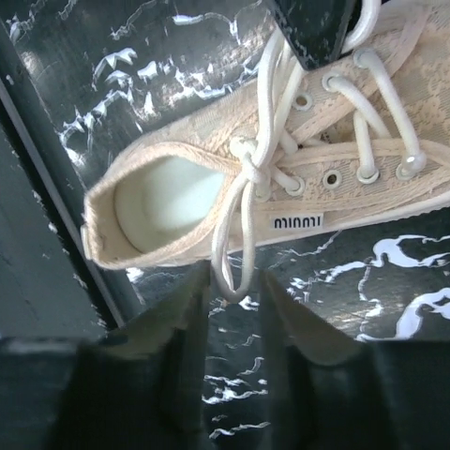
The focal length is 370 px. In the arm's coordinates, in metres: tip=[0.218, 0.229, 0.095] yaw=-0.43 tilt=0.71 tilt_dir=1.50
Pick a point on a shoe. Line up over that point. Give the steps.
Shoe: at (194, 205)
Spot straight below the gripper: (275, 230)
Error right in the image: about -0.029 m
Error up in the image: about 0.024 m
Image right, in the arm's axes = (cos(yaw), sin(yaw)) = (cos(-0.43), sin(-0.43)) = (0.909, -0.417)
Image up, in the arm's axes = (-sin(yaw), cos(yaw)) = (0.417, 0.909)
Move = error right * image right + error up * image up = -0.029 * (0.909, -0.417) + 0.024 * (0.417, 0.909) = (-0.016, 0.034) m
Goal = tip + move = (0.218, 0.229) + (-0.016, 0.034) = (0.202, 0.263) m
Length of the move = sqrt((-0.016)^2 + 0.034^2) = 0.038 m
Lined up to begin with (within 0.02 m)? 0.038 >= 0.02, so no
